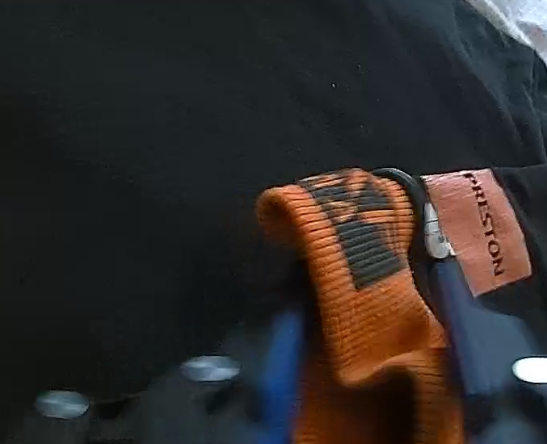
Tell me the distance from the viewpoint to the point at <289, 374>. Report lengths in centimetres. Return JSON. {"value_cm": 8.8}
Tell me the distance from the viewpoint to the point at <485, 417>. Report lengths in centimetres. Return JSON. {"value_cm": 7.1}
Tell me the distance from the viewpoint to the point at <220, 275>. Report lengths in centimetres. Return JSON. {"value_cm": 12.1}
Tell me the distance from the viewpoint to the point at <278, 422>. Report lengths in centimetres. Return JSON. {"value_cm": 7.9}
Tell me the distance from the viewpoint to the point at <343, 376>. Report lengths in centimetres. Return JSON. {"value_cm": 10.0}
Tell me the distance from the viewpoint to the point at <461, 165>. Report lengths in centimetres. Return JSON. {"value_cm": 18.0}
